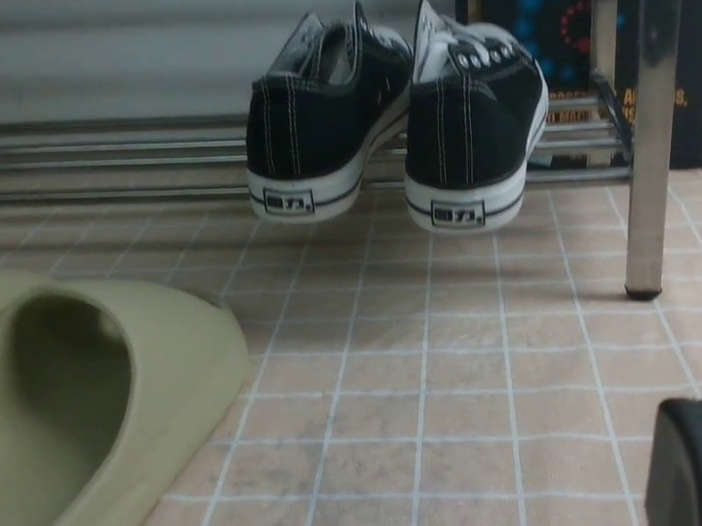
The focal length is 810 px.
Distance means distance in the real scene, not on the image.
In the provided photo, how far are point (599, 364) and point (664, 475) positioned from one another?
1.228ft

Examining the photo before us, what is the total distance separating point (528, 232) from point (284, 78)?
0.25 meters

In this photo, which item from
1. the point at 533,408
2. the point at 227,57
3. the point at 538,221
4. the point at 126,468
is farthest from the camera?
the point at 227,57

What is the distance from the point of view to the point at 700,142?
665 millimetres

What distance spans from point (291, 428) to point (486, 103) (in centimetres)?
20.1

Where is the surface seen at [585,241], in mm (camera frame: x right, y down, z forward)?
(171, -16, 582)

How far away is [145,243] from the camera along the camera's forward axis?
65.6cm

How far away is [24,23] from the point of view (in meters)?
0.76

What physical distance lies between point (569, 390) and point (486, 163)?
0.430 feet

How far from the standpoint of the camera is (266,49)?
739 mm

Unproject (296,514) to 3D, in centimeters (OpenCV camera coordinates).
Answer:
(-2.5, 11.6, 37.4)

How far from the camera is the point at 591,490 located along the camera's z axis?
0.37 meters

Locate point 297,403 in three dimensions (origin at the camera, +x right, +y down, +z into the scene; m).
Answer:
(-0.030, 0.078, 0.449)

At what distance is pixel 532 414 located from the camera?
1.375 feet

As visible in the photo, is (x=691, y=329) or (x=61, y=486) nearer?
(x=61, y=486)

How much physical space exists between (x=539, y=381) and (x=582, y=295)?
0.321ft

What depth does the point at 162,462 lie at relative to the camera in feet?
1.27

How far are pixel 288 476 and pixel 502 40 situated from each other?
34.1 centimetres

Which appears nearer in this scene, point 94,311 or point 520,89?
point 94,311

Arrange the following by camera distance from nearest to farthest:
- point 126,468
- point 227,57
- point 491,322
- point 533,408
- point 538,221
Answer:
1. point 126,468
2. point 533,408
3. point 491,322
4. point 538,221
5. point 227,57

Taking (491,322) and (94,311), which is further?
(491,322)

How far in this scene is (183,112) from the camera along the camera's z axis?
0.78 metres

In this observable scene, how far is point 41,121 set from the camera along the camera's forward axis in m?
0.75
